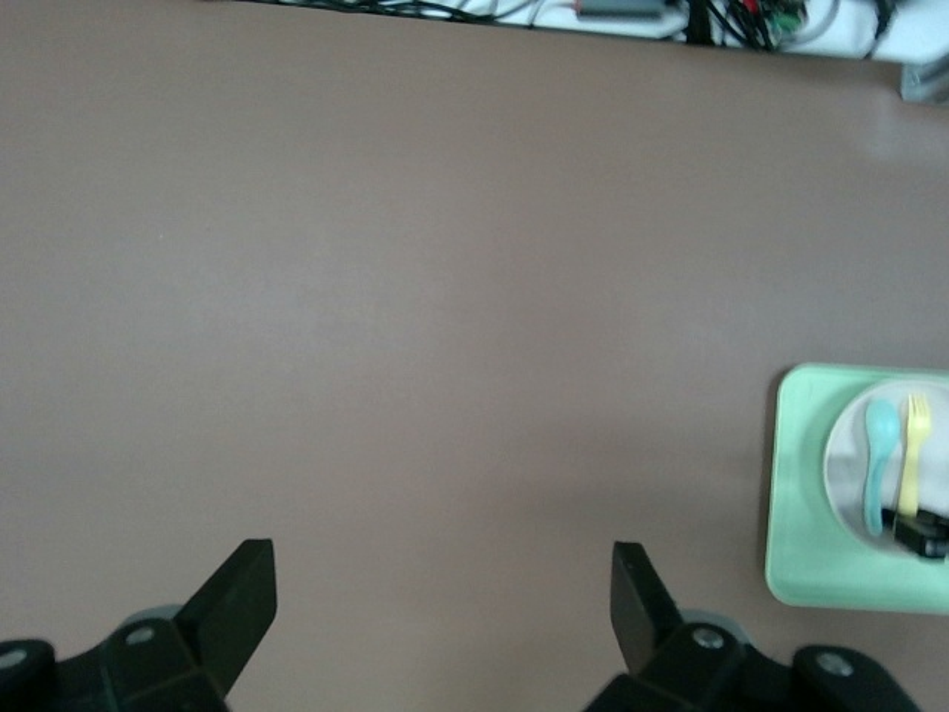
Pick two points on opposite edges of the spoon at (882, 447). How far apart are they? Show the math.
Physical span ≈ 14.6 cm
Edge pixels: (881, 533), (883, 401)
Span in the image = √((883 - 881)² + (533 - 401)²) = 132 px
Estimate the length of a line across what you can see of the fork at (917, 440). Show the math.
Physical span ≈ 13.3 cm
Edge pixels: (909, 514), (922, 395)
Span in the image = √((922 - 909)² + (514 - 395)²) = 120 px
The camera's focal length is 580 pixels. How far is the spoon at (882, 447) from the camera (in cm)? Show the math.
Depth = focal length × physical span / span in the image = 580 × 14.6 / 132 = 64.2 cm
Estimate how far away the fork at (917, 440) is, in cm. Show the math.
Depth = focal length × physical span / span in the image = 580 × 13.3 / 120 = 64.3 cm
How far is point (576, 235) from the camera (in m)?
0.627
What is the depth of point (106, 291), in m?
0.611
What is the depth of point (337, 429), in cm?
62.1
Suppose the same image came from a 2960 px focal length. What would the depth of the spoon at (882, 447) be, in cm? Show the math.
Depth = focal length × physical span / span in the image = 2960 × 14.6 / 132 = 327.4 cm
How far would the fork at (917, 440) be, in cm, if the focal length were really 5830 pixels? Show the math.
Depth = focal length × physical span / span in the image = 5830 × 13.3 / 120 = 646.2 cm
